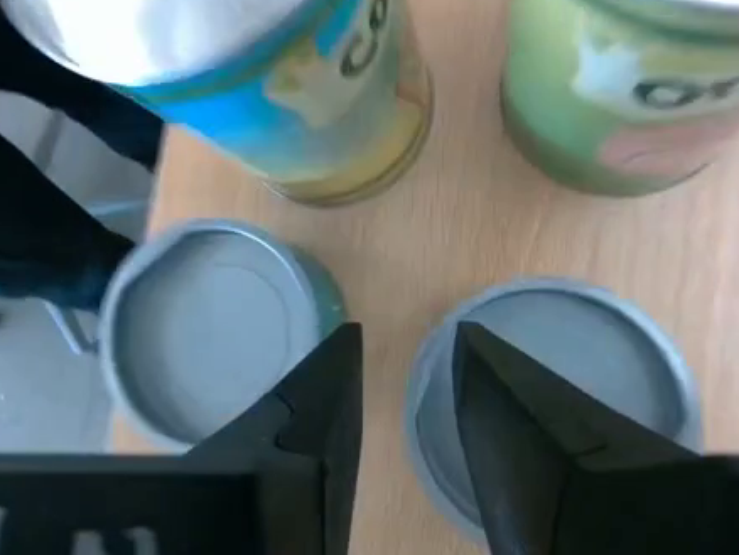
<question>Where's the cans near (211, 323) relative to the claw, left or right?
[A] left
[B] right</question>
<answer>A</answer>
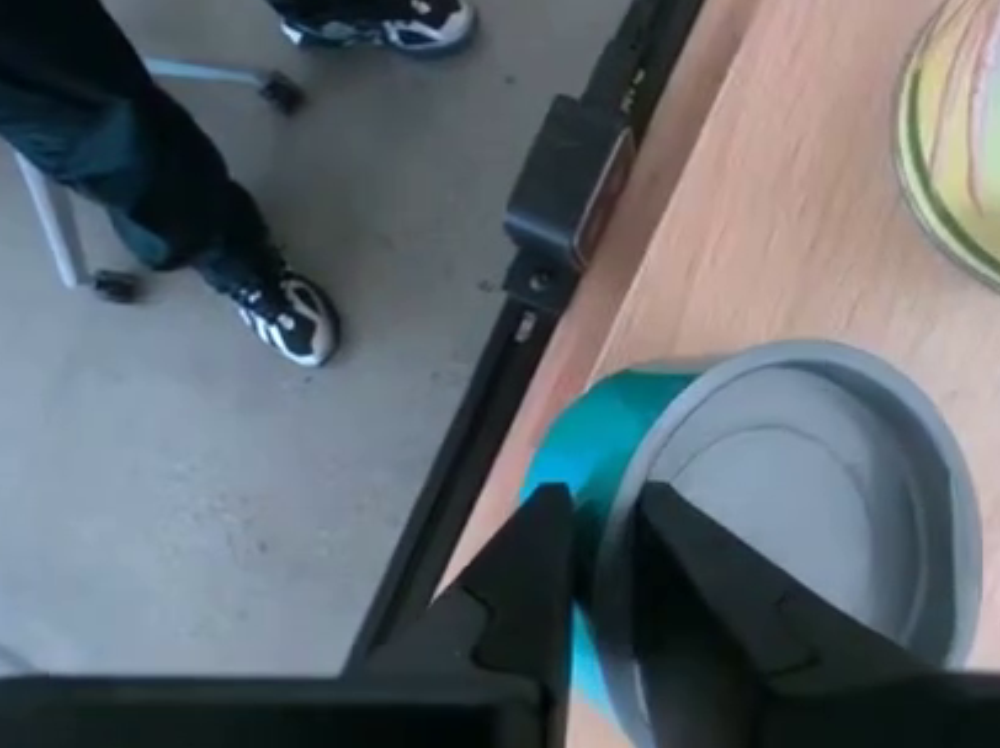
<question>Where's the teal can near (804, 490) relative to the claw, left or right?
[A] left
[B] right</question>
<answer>B</answer>
